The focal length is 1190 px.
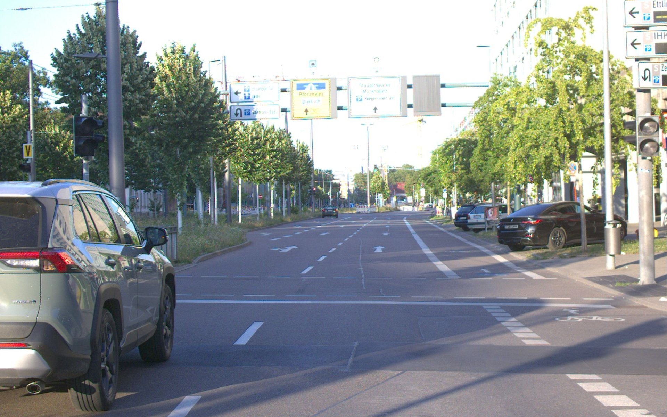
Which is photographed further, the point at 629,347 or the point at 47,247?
the point at 629,347

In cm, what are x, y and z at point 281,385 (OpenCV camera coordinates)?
(-41, 147, 971)

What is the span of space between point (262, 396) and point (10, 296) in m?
2.55

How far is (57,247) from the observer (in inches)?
298

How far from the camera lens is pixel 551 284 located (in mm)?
23152

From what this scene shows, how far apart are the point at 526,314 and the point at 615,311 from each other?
4.97ft

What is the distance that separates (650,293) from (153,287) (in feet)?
41.6

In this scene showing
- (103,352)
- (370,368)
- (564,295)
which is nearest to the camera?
(103,352)

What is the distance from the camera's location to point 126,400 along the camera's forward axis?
9072 millimetres

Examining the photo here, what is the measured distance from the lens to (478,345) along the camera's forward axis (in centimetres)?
1269

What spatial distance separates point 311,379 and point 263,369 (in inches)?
27.0

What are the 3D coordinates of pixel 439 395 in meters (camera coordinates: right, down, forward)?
(0.84, 1.47, 9.22)

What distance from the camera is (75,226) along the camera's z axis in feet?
27.0

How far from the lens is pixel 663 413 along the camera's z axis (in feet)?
27.6

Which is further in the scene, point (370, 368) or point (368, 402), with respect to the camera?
point (370, 368)

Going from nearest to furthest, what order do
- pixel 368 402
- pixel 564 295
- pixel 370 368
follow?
1. pixel 368 402
2. pixel 370 368
3. pixel 564 295

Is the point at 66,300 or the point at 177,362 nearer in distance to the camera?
the point at 66,300

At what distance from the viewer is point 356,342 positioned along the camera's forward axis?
12.9m

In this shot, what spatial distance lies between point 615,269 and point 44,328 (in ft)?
67.4

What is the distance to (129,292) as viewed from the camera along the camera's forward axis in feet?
29.6

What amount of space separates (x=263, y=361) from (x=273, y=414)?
9.03 feet

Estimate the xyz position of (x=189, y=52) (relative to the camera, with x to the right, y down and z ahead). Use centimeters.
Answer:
(-517, -550, 4335)

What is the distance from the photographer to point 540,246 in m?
38.4
